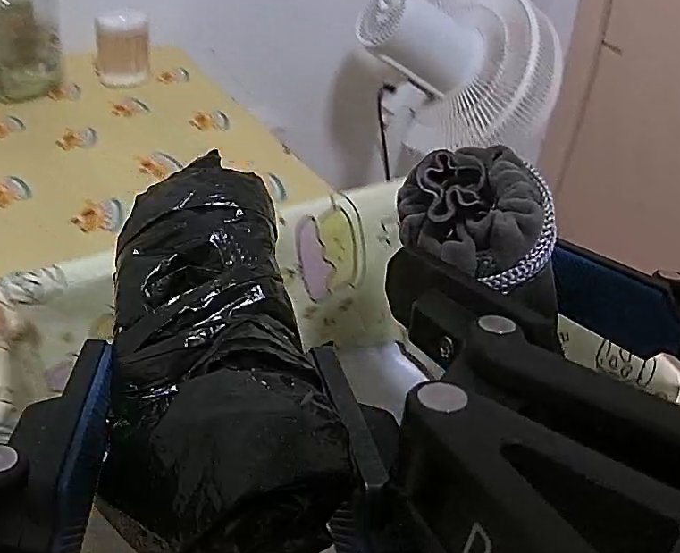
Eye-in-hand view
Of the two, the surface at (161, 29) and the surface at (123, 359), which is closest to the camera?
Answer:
Measured from the camera, the closer of the surface at (161, 29) and the surface at (123, 359) is the surface at (123, 359).
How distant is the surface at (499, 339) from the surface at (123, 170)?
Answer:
The direct distance between the surface at (123, 170) and the surface at (499, 339) works out to 14.1 inches.
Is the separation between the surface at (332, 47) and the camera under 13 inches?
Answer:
Nope.
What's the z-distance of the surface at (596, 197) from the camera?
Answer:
Relative to the camera, the surface at (596, 197) sits at a depth of 44.7 inches.
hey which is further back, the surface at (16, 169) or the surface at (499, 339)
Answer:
Measured from the camera, the farther of the surface at (16, 169) and the surface at (499, 339) is the surface at (16, 169).
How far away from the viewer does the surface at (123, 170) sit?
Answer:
The surface at (123, 170) has a depth from the camera of 15.0 inches.
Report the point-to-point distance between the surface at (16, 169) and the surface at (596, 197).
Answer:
The vector from the surface at (16, 169) to the surface at (596, 197) has a length of 44.7 inches.
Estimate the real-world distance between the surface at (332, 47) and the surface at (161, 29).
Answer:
A straight line from the surface at (332, 47) to the surface at (161, 29) would be 10.8 inches long.
